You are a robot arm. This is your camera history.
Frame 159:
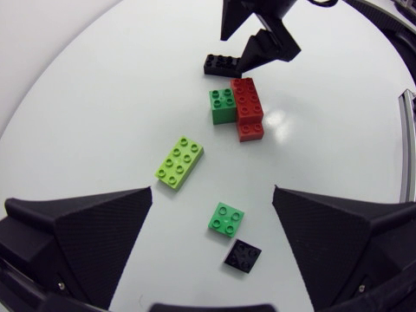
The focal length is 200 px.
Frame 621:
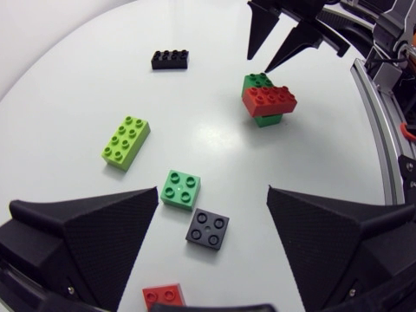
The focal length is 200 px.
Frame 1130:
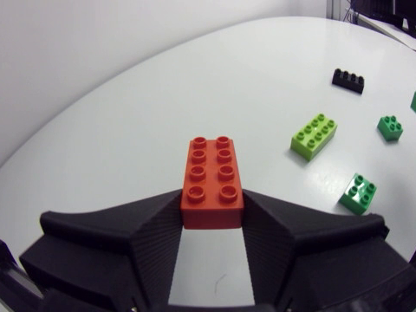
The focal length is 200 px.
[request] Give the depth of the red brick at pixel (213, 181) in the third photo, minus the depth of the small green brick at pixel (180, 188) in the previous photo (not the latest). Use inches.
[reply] -2.9 in
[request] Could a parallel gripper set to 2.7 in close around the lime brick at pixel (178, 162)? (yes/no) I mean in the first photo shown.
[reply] yes
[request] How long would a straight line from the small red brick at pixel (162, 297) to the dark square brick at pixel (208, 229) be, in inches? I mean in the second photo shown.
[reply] 3.0 in
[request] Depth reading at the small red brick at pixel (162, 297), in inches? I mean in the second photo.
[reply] 4.8 in
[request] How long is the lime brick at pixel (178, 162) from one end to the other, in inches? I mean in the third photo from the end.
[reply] 2.5 in
